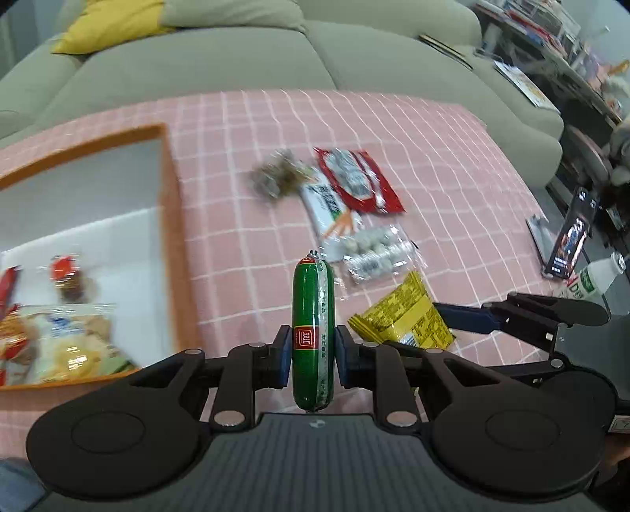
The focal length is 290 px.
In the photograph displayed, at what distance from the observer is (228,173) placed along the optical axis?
349 mm

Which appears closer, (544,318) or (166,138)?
(544,318)

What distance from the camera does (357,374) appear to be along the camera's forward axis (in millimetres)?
99

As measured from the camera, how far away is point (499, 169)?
0.51 meters

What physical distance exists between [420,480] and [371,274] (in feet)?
0.88

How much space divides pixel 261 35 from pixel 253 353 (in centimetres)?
84.2

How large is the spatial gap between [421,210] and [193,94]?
0.45 meters

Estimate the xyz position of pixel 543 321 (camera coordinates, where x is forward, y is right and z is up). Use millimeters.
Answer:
(148, 148, -37)

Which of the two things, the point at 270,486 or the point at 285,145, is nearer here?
the point at 270,486

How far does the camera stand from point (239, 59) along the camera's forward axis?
0.53 metres

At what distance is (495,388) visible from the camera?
0.208ft

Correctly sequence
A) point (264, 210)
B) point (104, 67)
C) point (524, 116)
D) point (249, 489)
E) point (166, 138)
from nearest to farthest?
point (249, 489) → point (166, 138) → point (264, 210) → point (104, 67) → point (524, 116)

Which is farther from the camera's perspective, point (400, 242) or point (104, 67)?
point (104, 67)

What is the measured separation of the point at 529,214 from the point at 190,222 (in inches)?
22.67

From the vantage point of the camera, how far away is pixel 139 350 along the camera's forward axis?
227 millimetres

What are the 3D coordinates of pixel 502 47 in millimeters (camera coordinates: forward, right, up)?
(1037, 1026, 1198)

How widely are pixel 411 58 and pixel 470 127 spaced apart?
0.38 m

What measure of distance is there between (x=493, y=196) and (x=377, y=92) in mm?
349

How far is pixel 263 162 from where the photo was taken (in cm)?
36.8

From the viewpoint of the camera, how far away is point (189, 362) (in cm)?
8.4

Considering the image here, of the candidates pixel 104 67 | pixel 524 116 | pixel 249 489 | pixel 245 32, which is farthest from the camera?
pixel 524 116

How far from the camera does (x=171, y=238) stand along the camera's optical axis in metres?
0.18

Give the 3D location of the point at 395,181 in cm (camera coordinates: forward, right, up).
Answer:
(40.1, 11.3, 11.9)
